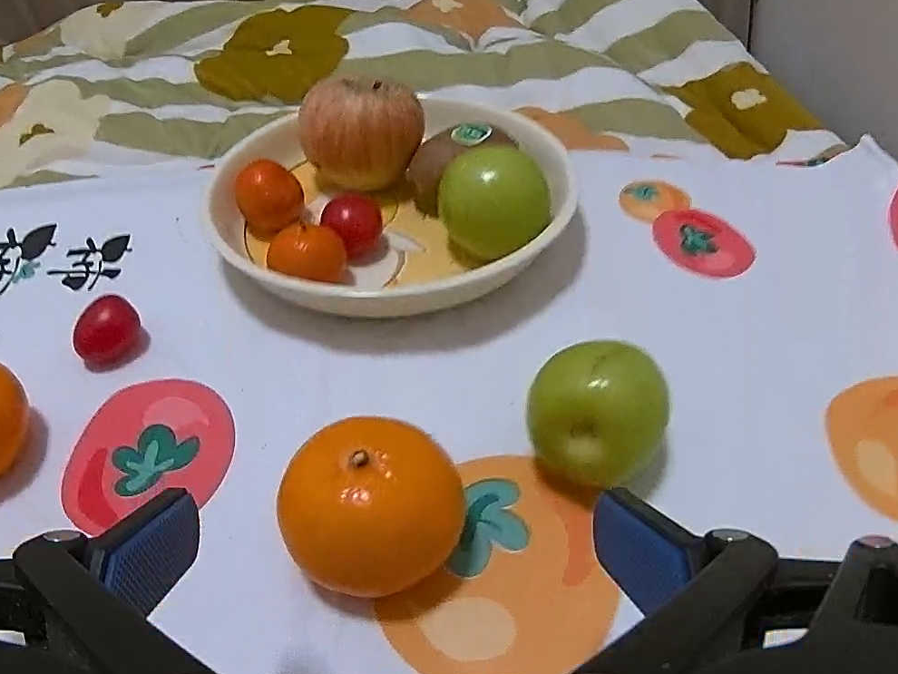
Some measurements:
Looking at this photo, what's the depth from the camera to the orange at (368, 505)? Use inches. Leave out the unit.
7.8
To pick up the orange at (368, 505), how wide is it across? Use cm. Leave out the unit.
5.9
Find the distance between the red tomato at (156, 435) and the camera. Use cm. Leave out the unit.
27.7
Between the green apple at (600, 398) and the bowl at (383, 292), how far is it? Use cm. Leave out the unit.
10.2
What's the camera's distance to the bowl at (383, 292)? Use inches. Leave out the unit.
11.0
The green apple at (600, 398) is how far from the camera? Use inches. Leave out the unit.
8.7
